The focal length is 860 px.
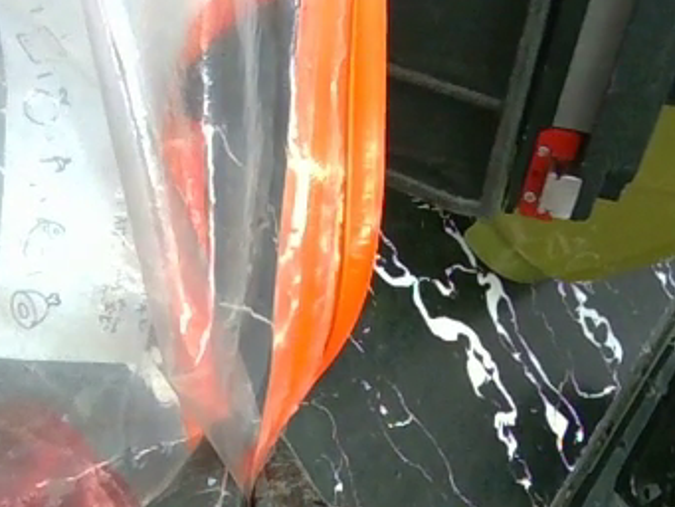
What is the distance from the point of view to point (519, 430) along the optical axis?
433 millimetres

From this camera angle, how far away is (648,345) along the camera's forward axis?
21.21 inches

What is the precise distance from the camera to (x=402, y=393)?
1.271 ft

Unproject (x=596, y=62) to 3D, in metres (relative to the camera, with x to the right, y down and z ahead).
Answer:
(0.047, -0.035, 0.166)

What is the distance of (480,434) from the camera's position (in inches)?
16.24

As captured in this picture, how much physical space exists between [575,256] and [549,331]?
0.068 meters

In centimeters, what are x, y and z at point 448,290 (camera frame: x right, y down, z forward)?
(5.4, 1.9, 43.1)

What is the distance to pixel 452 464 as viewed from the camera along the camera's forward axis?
1.290 ft

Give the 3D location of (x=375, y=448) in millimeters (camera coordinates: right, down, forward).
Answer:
(16, 84, 366)

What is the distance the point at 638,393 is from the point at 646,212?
169 millimetres

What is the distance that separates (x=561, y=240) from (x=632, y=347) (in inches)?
5.70

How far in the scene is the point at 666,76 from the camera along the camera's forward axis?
16.1 cm

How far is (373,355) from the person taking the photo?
0.383 meters

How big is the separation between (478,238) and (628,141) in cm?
28.0

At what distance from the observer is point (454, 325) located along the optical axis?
425mm

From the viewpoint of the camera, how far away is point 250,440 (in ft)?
0.368

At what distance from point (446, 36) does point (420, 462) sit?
0.799 feet

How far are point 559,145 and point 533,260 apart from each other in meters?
0.267

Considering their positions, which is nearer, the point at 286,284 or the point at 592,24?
the point at 286,284
